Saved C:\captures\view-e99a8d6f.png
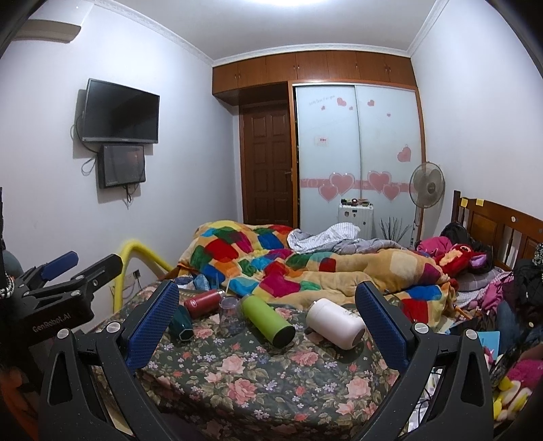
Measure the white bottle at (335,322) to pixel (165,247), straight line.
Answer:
1.73 m.
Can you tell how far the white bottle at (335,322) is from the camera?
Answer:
0.41 m.
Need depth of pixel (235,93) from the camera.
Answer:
2.39 m.
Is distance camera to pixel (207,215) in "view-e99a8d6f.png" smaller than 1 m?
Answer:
No.
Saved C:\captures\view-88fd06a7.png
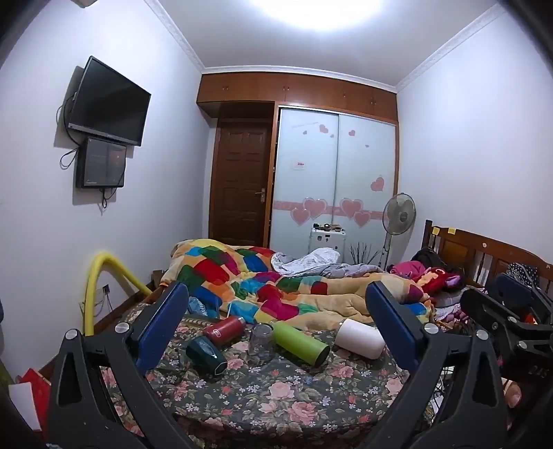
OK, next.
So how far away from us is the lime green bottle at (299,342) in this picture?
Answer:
0.46 m.
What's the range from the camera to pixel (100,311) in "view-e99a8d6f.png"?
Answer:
1.04 m.
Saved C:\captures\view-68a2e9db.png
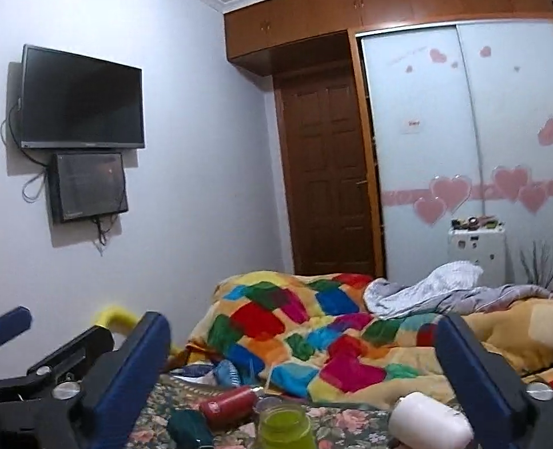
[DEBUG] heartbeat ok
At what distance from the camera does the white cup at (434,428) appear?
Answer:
0.40 m.
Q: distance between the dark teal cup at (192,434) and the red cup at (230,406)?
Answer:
0.11 m.
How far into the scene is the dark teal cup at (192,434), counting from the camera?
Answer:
0.50 m.
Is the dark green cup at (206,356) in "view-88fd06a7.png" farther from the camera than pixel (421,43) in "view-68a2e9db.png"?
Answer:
No.
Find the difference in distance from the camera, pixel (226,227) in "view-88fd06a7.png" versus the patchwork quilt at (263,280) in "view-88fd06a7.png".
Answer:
2.02 m.
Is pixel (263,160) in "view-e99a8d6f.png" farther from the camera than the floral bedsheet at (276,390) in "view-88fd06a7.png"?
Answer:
Yes.
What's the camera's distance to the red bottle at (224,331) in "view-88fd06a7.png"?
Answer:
0.50 m.
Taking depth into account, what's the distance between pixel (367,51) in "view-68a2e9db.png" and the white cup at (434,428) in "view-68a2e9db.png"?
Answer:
2.41 m.
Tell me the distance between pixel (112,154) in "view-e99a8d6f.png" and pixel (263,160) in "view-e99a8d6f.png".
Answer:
2.23 m.
